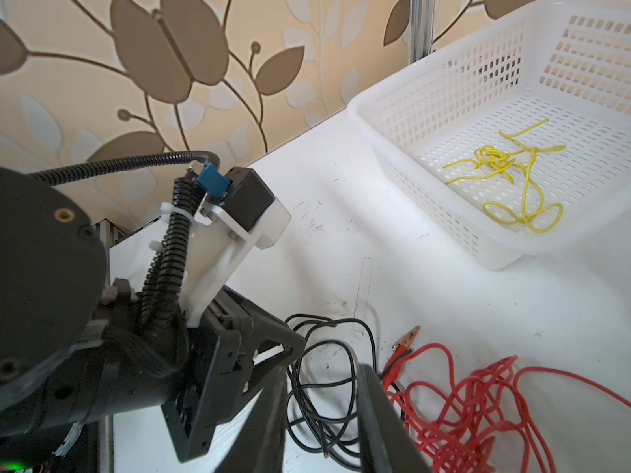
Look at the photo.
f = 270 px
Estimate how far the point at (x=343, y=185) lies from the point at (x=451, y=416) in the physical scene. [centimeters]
28.5 centimeters
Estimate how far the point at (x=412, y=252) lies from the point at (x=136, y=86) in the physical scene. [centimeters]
45.4 centimeters
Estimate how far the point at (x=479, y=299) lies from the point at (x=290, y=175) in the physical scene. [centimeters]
31.3 centimeters
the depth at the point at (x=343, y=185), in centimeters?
39.9 centimeters
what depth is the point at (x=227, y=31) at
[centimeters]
41.2 centimeters
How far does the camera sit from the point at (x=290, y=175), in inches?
17.4 inches
